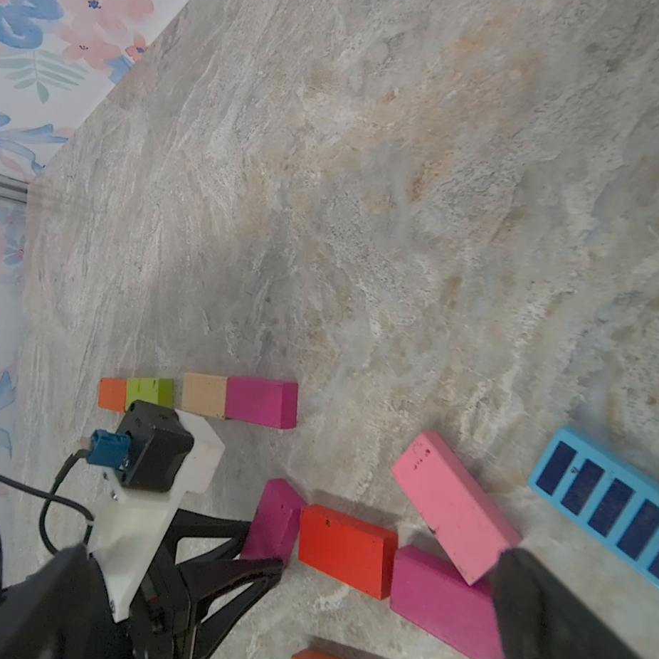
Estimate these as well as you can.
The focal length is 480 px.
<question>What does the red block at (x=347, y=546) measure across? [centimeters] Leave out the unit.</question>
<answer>3.4</answer>
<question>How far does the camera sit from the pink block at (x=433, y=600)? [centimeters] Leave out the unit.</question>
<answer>23.3</answer>
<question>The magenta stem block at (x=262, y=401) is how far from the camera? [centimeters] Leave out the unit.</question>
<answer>33.3</answer>
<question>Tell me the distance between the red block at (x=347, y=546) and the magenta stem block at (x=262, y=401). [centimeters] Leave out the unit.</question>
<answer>10.5</answer>
